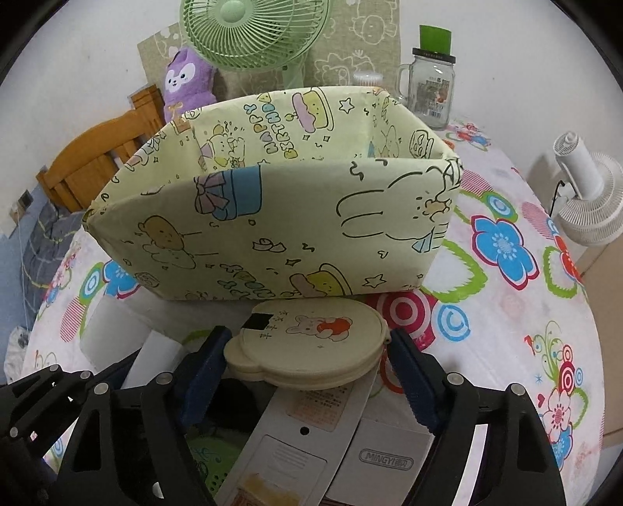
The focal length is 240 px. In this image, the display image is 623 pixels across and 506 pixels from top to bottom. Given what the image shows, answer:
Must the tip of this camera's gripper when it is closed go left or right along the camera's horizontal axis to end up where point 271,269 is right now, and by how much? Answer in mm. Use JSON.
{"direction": "left", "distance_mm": 21}

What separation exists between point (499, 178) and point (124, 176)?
40.1 centimetres

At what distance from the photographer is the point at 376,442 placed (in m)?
0.085

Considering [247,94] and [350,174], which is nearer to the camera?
[350,174]

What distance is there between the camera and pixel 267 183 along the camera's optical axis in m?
0.082

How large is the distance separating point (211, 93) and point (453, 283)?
0.526m

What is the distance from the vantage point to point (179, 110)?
1.175 ft

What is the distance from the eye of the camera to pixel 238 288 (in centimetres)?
14.2

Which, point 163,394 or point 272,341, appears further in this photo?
point 272,341

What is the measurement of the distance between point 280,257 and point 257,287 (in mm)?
35

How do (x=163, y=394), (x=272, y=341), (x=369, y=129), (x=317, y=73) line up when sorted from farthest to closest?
(x=317, y=73) > (x=369, y=129) > (x=272, y=341) > (x=163, y=394)

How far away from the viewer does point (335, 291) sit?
0.475ft

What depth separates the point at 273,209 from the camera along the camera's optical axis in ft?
0.300

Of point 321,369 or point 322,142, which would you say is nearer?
point 321,369

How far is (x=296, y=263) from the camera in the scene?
0.393 ft

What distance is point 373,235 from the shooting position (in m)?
0.106

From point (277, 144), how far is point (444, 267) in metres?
0.185

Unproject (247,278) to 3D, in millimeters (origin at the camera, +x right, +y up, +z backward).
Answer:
(-35, -7, -132)

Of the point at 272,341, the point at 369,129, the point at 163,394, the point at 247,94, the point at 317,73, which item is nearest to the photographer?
the point at 163,394

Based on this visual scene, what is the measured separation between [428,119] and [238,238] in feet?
1.262

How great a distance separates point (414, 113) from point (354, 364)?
408mm

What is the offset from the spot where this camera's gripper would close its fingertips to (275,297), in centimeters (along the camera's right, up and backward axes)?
(-2.3, 1.7, -2.2)

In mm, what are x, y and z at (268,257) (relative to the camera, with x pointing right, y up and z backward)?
(-20, 4, -116)

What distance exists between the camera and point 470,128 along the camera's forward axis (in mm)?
331

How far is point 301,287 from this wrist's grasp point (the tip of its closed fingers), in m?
0.027

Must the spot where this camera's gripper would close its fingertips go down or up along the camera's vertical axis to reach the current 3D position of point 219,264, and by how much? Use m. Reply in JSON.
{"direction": "up", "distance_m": 0.038}

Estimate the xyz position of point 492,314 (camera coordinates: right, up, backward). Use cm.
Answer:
(13.4, -3.5, -13.5)
